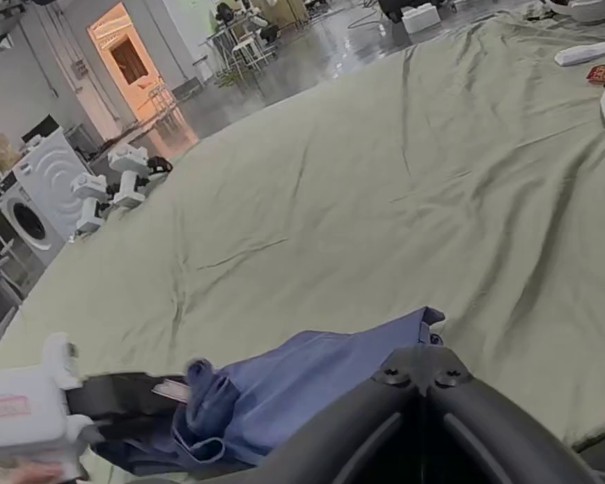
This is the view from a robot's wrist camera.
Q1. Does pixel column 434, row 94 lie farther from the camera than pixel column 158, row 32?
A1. No

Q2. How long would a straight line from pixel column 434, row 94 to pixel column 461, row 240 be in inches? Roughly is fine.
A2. About 17 inches

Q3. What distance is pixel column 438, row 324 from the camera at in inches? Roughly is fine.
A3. About 14 inches

